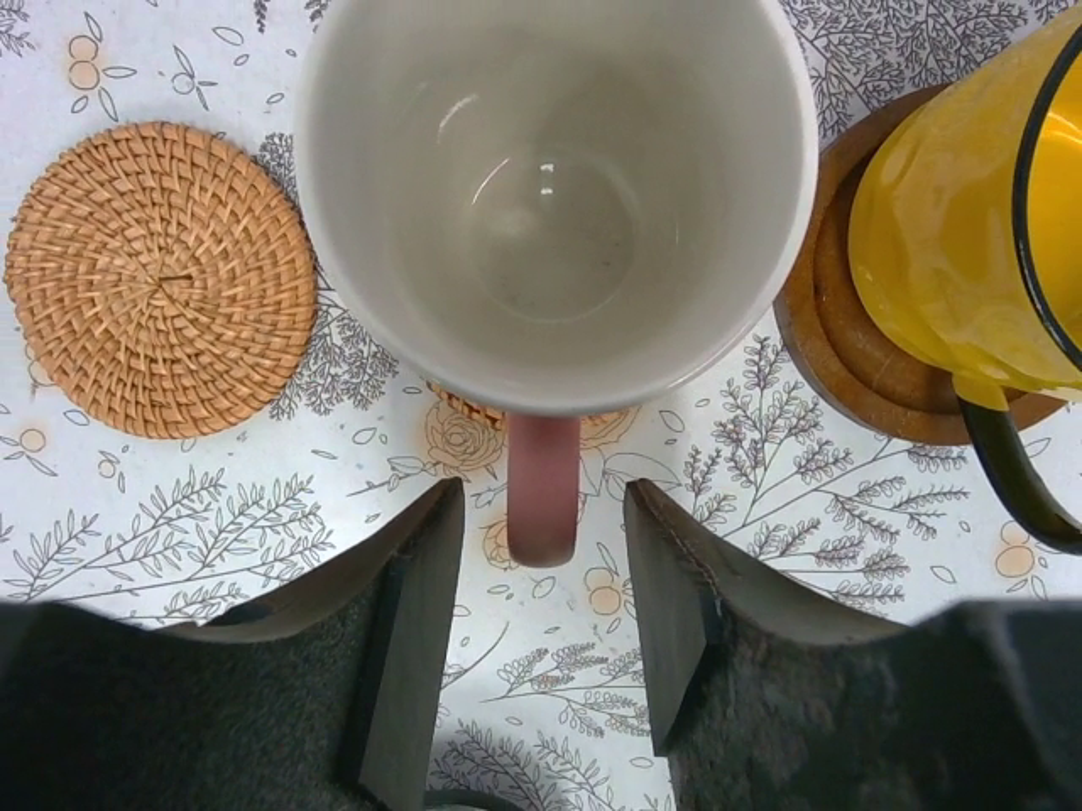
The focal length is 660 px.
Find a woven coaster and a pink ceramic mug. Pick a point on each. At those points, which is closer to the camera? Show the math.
Woven coaster: at (159, 277), depth ≈ 20.8 cm
Pink ceramic mug: at (558, 193), depth ≈ 17.4 cm
Comparison: 17.4 < 20.8
Answer: pink ceramic mug
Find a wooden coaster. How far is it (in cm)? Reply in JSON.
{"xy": [873, 381], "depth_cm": 20.5}
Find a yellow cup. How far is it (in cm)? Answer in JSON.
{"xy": [967, 206], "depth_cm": 13.2}
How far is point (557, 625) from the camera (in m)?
0.225
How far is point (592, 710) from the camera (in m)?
0.229
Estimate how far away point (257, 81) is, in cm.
20.6
